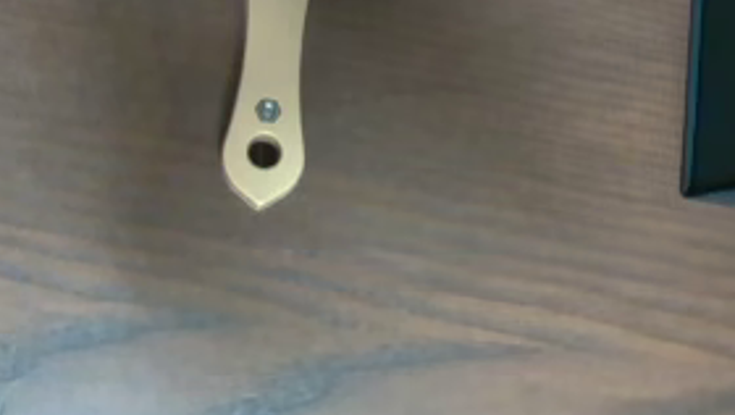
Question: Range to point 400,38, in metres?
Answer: It's 0.288 metres away.

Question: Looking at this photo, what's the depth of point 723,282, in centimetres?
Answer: The camera is 30.1 centimetres from point 723,282.

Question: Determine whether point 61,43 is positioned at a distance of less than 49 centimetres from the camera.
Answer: Yep

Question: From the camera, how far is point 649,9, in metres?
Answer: The depth is 0.307 metres.

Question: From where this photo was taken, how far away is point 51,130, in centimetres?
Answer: 26.3 centimetres from the camera.

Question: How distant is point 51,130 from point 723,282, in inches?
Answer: Straight line: 9.1 inches.

